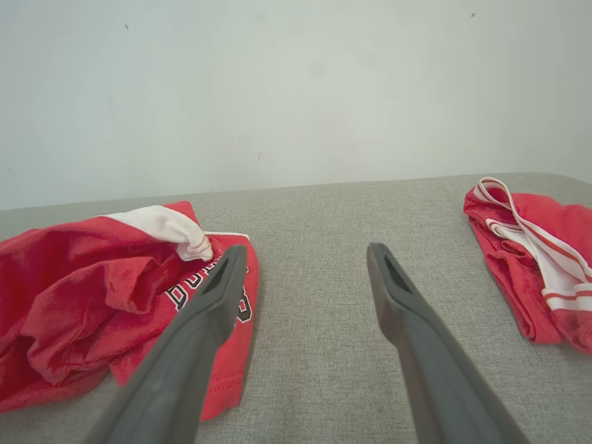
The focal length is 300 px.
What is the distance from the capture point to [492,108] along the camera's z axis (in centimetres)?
52.9

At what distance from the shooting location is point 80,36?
0.561 metres

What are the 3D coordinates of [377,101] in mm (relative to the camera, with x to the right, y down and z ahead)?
(147, -217, 549)

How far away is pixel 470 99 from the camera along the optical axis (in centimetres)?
52.6

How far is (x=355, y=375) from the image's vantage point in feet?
0.571

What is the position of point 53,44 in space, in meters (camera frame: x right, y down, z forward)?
(-0.436, -0.319, 0.572)

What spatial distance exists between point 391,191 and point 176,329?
1.169ft

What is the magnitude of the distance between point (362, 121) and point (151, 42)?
393 mm

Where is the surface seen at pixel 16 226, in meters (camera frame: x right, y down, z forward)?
(-0.385, 0.007, 0.427)

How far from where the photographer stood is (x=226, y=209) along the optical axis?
0.390m

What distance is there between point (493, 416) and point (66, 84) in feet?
2.564

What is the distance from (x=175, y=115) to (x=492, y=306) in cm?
60.8

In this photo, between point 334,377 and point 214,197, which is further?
point 214,197

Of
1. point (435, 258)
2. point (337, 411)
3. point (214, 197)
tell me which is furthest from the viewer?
point (214, 197)

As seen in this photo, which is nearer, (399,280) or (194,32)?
(399,280)

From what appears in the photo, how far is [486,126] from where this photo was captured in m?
0.543

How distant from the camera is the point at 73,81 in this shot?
1.961 feet

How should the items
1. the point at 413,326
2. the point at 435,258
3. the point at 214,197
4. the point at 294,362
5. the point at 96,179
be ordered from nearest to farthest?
the point at 413,326 → the point at 294,362 → the point at 435,258 → the point at 214,197 → the point at 96,179

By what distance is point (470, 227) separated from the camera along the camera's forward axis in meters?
0.288

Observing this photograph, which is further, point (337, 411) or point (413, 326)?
point (337, 411)

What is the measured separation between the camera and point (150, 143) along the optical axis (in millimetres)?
636

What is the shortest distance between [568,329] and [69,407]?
1.025ft

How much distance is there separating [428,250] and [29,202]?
887mm
